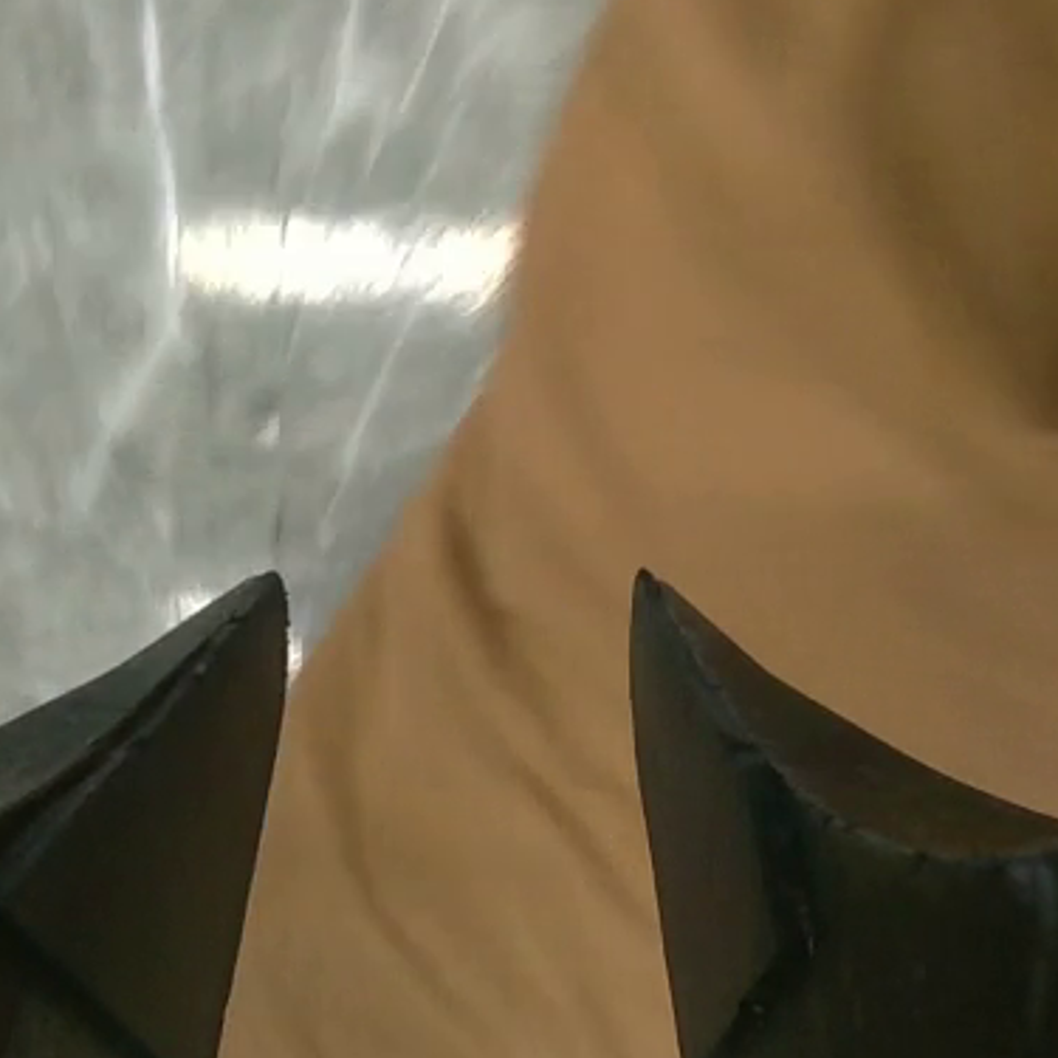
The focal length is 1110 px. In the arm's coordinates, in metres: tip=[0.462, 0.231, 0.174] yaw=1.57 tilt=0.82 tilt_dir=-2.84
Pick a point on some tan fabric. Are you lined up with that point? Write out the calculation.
Tan fabric: pixel (923, 390)
Where the gripper would land if lowered vertically: (651, 487)
Gap right in the picture ≈ 0.065 m
Gap up in the picture ≈ 0.025 m
Picture right, in the arm's axes = (cos(yaw), sin(yaw)) = (cos(1.57), sin(1.57)) = (0.001, 1.000)
Picture up, in the arm's axes = (-sin(yaw), cos(yaw)) = (-1.000, 0.001)
Move = gap right × picture right + gap up × picture up = 0.065 × (0.001, 1.000) + 0.025 × (-1.000, 0.001) = (-0.025, 0.065) m
New position = tip + move = (0.462, 0.231) + (-0.025, 0.065) = (0.437, 0.296) m
Distance to move = √((-0.025)² + 0.065²) = 0.070 m
Lined up (within 0.02 m)? 0.070 ≥ 0.02, so no
